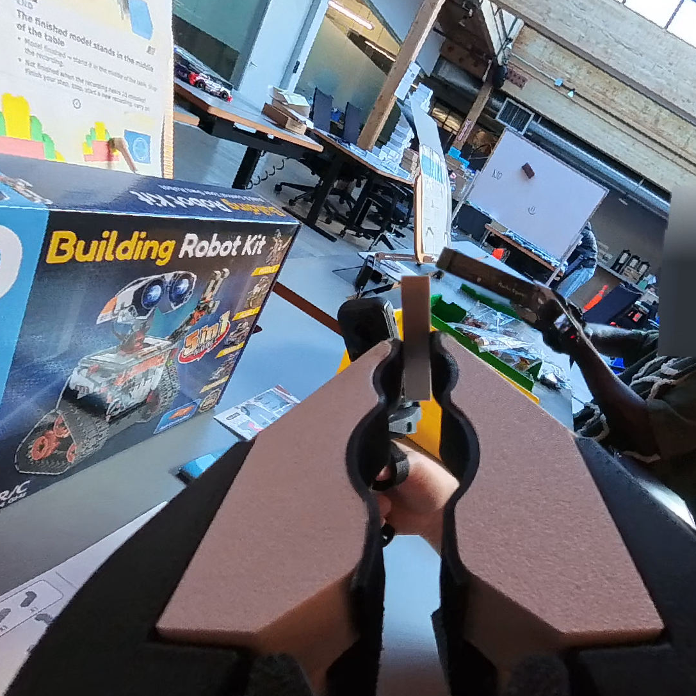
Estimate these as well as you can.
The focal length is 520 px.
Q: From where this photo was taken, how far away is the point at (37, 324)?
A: The depth of the point at (37, 324) is 0.310 m.
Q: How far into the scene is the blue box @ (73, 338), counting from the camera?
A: The camera is separated from the blue box @ (73, 338) by 0.338 m.
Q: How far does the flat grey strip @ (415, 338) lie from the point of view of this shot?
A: The z-distance from the camera to the flat grey strip @ (415, 338) is 0.143 m.
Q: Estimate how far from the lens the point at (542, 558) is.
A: From where the picture was taken, the point at (542, 558) is about 0.067 m away.
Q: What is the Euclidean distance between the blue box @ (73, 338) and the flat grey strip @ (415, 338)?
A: The Euclidean distance from the blue box @ (73, 338) to the flat grey strip @ (415, 338) measures 0.264 m.
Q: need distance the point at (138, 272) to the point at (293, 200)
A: The direct distance between the point at (138, 272) and the point at (293, 200) works out to 5.014 m.
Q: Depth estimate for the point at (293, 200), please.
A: From the viewpoint of this photo, the point at (293, 200) is 5.174 m away.
